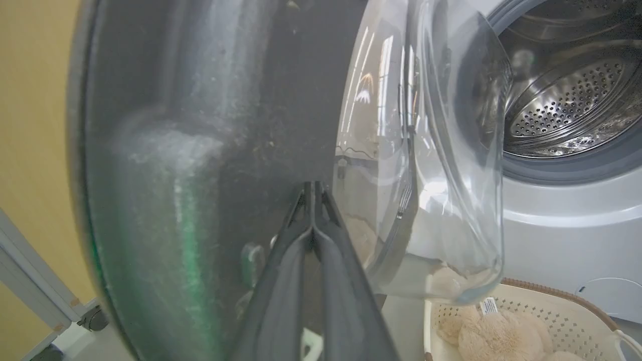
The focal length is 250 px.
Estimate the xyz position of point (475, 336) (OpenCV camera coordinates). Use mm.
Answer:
(279, 285, 418)

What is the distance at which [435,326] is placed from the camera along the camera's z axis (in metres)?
0.493

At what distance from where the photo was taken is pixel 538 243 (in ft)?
1.523

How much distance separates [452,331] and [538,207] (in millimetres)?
293

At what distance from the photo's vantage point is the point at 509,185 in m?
0.460

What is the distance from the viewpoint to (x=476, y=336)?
418 millimetres

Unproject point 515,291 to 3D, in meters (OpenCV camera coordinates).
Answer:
(0.375, 0.218, 0.445)

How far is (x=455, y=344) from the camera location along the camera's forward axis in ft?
1.523

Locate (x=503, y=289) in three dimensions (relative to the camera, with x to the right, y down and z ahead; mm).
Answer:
(353, 217, 451)

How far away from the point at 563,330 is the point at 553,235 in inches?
6.73

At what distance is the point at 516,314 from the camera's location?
0.453 meters

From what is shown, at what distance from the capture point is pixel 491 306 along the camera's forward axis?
0.447 m

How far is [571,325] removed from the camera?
403 mm

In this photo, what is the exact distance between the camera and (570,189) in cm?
41.4

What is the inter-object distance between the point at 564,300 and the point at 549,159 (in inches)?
9.95

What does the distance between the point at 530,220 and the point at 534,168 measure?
0.345 ft
